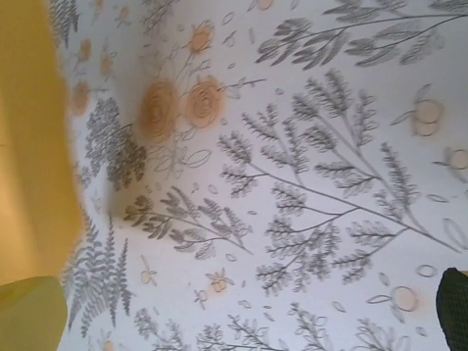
Looking down the gripper's axis, how far ahead of the tips is the orange-yellow paper at (6, 207)? No need to be exact.

approximately 6 centimetres

Please say if the orange-yellow paper at (6, 207) is on the left or right of the tool.

left

